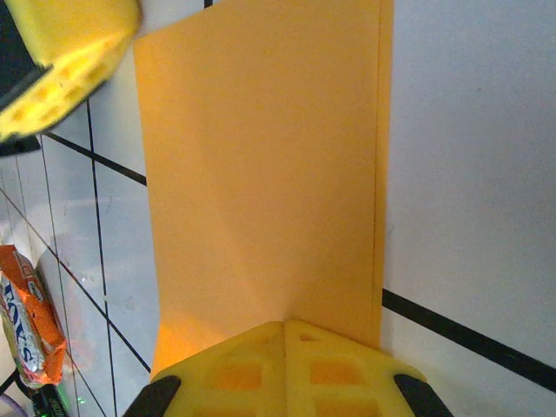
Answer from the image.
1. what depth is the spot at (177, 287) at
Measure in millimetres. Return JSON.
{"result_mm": 131}
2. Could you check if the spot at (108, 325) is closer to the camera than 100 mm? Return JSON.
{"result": false}
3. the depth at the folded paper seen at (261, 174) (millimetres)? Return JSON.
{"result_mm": 87}
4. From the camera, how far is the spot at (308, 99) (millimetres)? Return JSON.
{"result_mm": 72}
